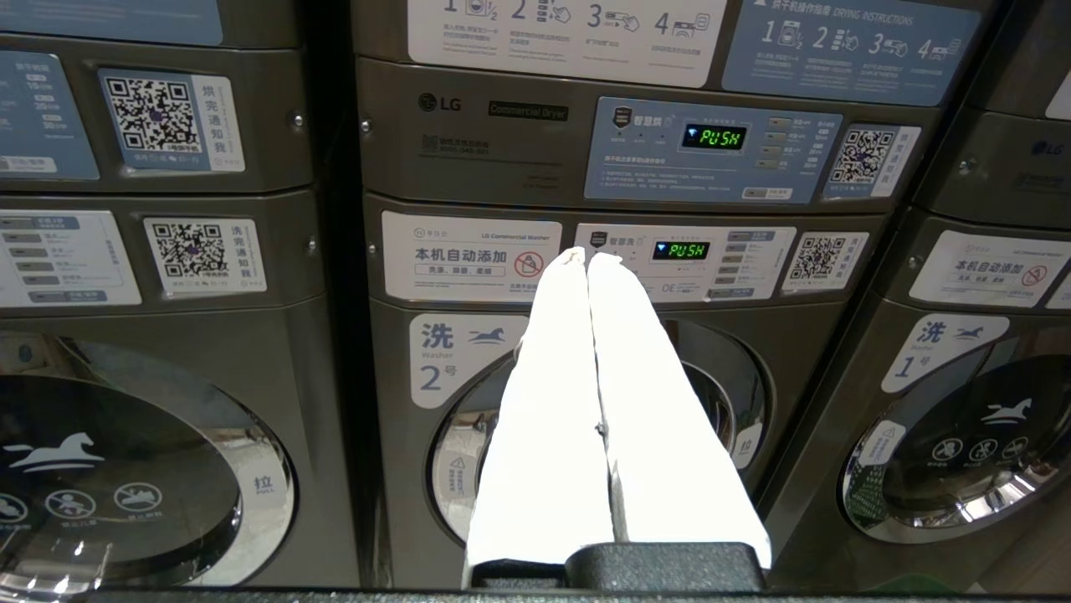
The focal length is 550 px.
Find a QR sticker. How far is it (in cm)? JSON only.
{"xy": [864, 149], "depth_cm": 62.1}
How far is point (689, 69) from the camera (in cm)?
52.4
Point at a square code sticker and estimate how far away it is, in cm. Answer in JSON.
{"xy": [206, 249], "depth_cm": 56.0}
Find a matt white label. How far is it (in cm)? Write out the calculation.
Pixel: (626, 40)
Edge pixels: (408, 43), (715, 43)
Size in pixels = 715 − 408 = 307 px
Physical size ≈ 28.5 cm
Depth = focal length × physical size ÷ size in pixels = 550 × 28.5 ÷ 307 = 51.1 cm
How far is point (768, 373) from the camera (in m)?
0.813
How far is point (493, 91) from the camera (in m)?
0.509
